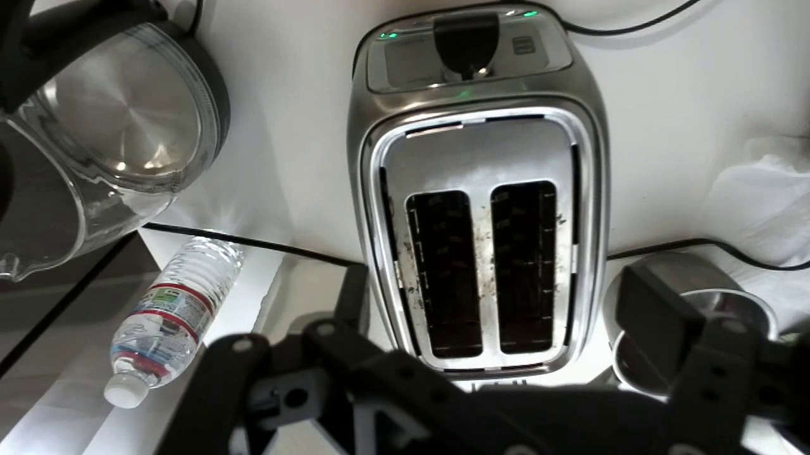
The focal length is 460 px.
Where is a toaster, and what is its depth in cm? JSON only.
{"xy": [479, 124], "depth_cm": 24.0}
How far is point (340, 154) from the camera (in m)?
0.447
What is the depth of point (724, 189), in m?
0.454
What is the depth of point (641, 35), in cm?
38.0
